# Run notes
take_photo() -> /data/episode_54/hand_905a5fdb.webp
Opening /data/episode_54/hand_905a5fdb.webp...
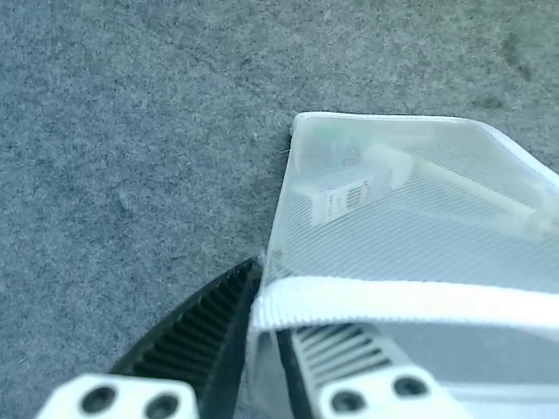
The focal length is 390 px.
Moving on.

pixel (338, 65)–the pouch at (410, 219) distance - 11.6 cm
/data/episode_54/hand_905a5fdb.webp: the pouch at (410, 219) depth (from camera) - 24.6 cm
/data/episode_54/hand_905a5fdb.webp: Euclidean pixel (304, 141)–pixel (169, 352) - 18.8 cm
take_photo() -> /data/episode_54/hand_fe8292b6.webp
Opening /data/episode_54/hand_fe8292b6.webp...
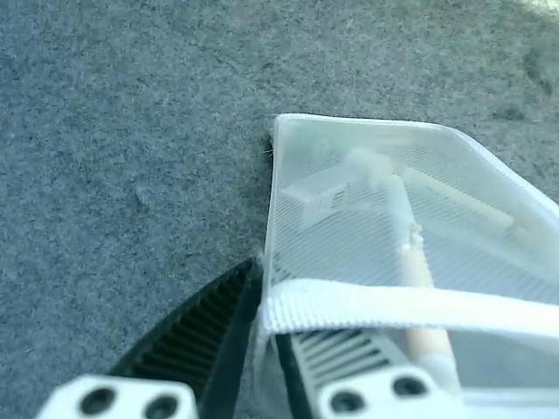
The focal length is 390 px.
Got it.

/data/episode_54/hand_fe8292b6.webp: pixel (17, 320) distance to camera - 26.3 cm
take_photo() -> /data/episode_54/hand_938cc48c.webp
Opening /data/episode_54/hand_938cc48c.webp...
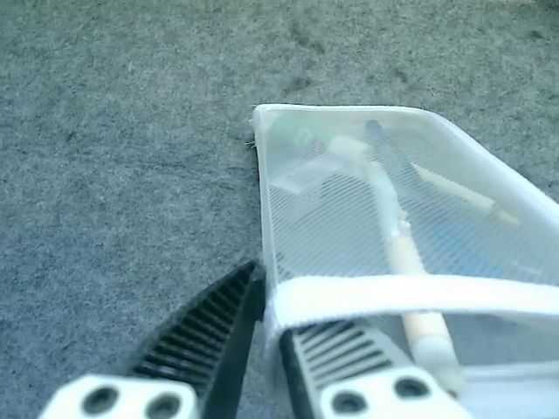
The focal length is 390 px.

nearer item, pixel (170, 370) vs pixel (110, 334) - Pixel (170, 370)
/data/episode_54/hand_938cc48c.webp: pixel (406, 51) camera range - 29.1 cm
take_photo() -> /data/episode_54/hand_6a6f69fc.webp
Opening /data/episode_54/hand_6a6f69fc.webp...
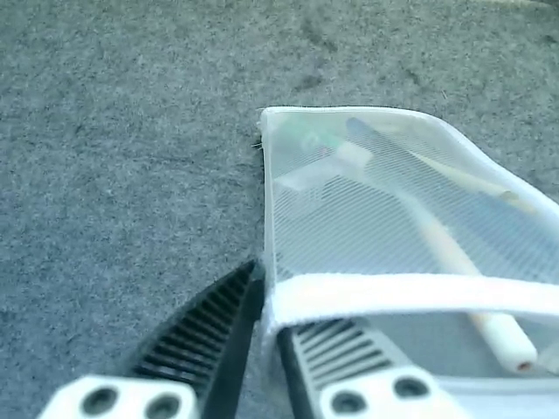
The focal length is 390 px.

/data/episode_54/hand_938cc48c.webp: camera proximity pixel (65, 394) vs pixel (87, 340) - Pixel (65, 394)
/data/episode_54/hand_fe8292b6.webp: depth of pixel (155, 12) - 31.1 cm
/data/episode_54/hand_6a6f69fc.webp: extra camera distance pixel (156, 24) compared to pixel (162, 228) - 4.2 cm
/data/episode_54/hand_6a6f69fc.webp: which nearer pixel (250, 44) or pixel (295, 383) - Pixel (295, 383)
